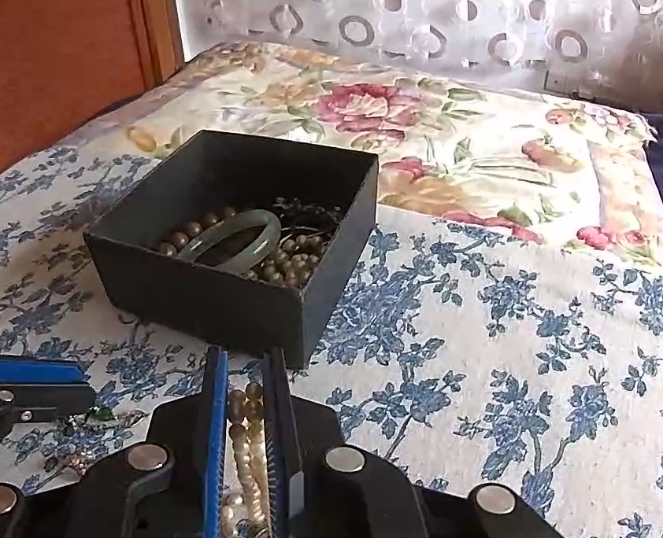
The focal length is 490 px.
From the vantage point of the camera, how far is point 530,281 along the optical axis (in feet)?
0.943

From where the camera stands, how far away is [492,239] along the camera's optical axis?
317 millimetres

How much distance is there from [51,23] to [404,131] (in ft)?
2.885

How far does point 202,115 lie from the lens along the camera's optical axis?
3.521ft

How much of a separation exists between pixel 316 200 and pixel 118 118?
0.870 meters

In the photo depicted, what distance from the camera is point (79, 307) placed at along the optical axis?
269 mm

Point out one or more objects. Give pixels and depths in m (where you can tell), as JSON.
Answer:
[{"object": "pearl necklace", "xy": [247, 462]}, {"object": "floral quilt", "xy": [443, 138], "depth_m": 1.040}]

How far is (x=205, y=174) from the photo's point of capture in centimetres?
32.5

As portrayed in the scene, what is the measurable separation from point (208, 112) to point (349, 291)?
0.937 meters

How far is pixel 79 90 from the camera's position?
106.8cm

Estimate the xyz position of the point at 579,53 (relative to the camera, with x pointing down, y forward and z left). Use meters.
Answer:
(-0.855, 1.687, -1.074)

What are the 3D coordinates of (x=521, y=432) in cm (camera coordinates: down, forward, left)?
(7.8, 21.2, -9.4)

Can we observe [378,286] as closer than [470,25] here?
Yes

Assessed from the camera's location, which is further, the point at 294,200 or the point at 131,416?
the point at 294,200

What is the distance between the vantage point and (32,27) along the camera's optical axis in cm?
85.8

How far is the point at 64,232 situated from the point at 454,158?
0.821 metres

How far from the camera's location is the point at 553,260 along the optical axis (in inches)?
11.83

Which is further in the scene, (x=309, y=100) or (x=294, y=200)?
(x=309, y=100)
